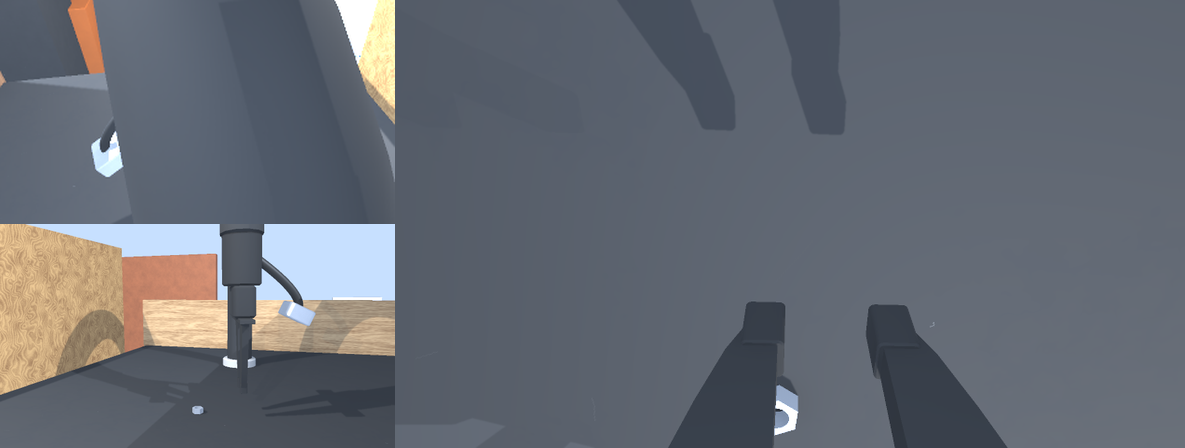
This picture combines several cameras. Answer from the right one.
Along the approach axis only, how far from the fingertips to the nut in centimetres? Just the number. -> 3.4
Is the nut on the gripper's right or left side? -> left
